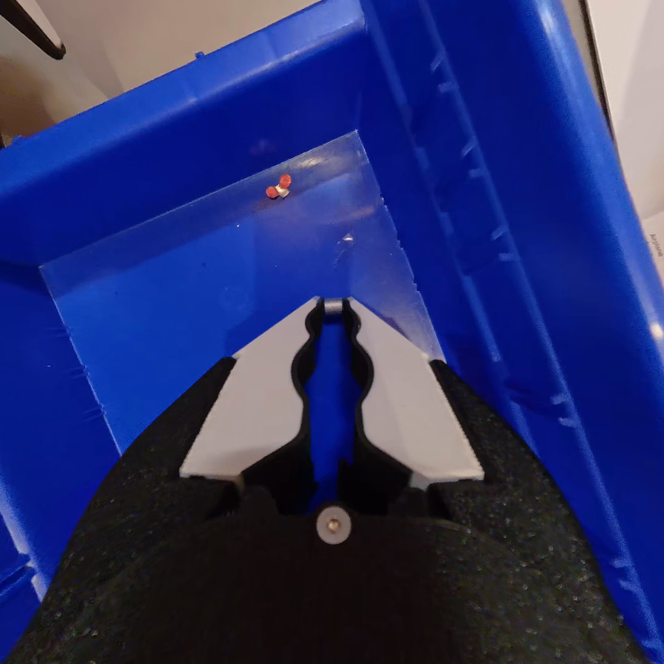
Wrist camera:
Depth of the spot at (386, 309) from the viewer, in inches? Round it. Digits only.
6
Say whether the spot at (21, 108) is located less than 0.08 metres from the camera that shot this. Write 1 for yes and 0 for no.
0
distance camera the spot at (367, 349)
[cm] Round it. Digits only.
10
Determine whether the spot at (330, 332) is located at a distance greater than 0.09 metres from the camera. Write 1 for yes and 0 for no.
1
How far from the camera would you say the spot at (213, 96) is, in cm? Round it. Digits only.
11
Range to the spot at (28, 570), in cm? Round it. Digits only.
12
